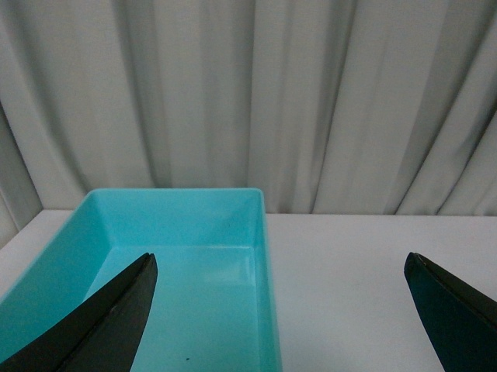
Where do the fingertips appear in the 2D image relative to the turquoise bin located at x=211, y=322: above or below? above
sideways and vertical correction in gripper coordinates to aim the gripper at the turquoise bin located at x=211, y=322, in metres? left 0.052 metres, then down 0.247 metres
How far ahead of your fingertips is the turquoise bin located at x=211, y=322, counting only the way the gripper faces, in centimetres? around 16.0 centimetres
